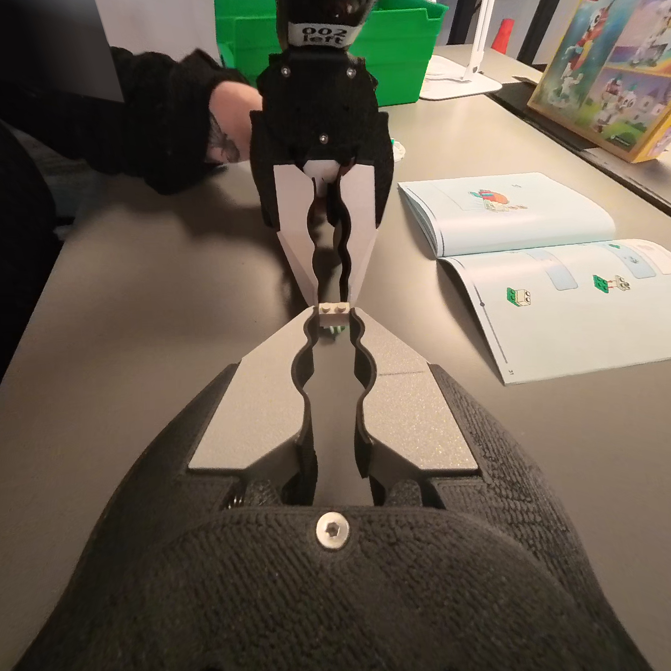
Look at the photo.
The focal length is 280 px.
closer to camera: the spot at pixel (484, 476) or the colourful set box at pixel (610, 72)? spot at pixel (484, 476)
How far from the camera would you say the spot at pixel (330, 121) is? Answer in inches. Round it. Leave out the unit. 7
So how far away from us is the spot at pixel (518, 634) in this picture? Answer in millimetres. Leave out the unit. 39
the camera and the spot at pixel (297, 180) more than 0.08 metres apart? Yes.
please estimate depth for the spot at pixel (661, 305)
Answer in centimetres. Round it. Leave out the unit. 20
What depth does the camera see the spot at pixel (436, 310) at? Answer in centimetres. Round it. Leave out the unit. 22
